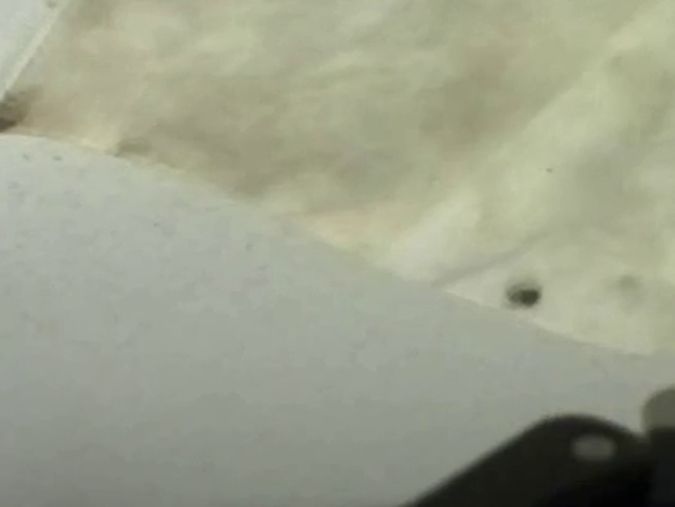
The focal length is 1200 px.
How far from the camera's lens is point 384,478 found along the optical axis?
0.643m

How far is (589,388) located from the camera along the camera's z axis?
1.750ft

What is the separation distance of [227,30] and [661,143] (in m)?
0.137

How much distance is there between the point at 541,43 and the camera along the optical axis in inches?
13.12

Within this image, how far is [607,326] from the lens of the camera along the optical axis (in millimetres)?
477

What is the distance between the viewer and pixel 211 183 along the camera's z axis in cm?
40.7

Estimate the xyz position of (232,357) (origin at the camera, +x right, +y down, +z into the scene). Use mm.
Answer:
(-42, 43, 524)

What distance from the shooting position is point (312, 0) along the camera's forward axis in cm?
32.8

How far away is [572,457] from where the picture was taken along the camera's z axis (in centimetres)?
11.7

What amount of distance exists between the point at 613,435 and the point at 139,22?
0.814 feet

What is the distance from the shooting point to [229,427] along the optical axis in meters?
0.588

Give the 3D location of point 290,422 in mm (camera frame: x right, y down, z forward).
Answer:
(-21, 79, 582)

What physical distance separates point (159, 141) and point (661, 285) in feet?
0.630

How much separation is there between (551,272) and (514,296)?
0.078ft

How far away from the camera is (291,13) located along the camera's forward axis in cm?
33.2

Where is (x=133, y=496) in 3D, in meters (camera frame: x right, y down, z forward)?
(-0.106, 0.130, 0.680)

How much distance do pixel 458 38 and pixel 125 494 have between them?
41.4cm
